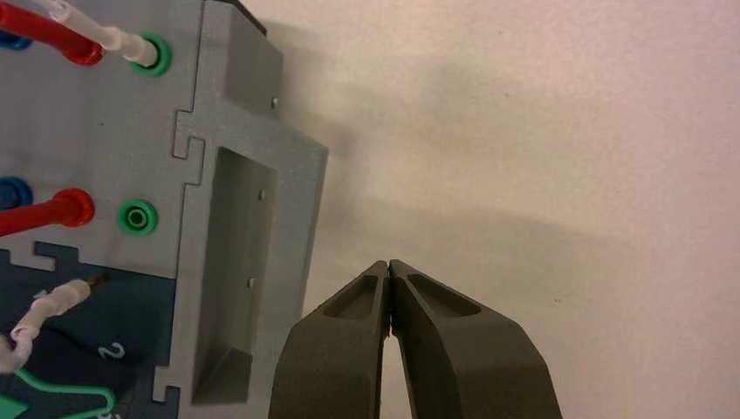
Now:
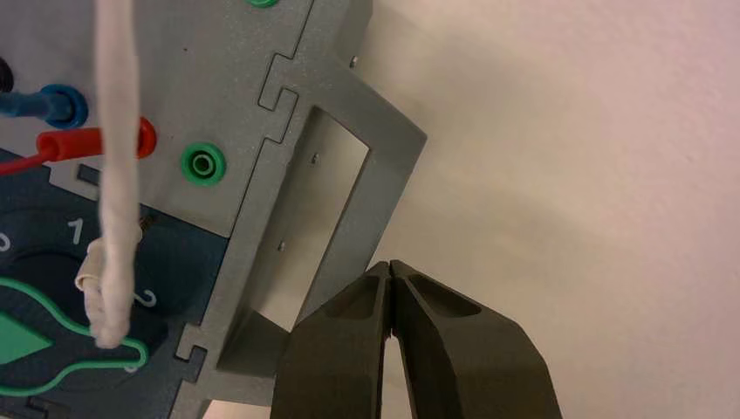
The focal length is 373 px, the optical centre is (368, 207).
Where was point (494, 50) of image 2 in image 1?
[287, 40]
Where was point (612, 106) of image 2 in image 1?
[412, 62]
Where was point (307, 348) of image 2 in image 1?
on the gripper
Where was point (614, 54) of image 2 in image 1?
[397, 16]
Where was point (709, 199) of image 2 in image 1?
[537, 124]
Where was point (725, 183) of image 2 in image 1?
[546, 106]
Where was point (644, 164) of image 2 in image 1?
[463, 107]
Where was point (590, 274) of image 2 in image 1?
[452, 224]
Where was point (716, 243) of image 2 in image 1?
[561, 164]
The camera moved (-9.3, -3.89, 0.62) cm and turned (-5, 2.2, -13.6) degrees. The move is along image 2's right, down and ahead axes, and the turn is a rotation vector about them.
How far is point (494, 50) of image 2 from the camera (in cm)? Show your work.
Same point in image 1: (287, 40)
Lens distortion: small
With the camera's turn undone = (287, 40) rotated by (5, -2.2, 13.6) degrees = (316, -19)
Parallax in x = 316 - 494 = -178 px
Pixels from centre = 316 - 368 = -52 px
Depth = (focal length × move right - pixels from centre × move ahead) / parallax = (373 × (-9.3) - (-52) × 0.62) / (-178) = (-3468.9 - (-32.24)) / (-178) = -3436.66 / (-178) = 19.3 cm
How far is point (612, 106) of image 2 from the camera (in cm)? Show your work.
Same point in image 1: (412, 62)
Lens distortion: small
With the camera's turn undone = (412, 62) rotated by (5, -2.2, 13.6) degrees = (437, 38)
Parallax in x = 437 - 612 = -175 px
Pixels from centre = 437 - 368 = 69 px
Depth = (focal length × move right - pixels from centre × move ahead) / parallax = (373 × (-9.3) - 69 × 0.62) / (-175) = (-3468.9 - 42.78) / (-175) = -3511.68 / (-175) = 20.1 cm
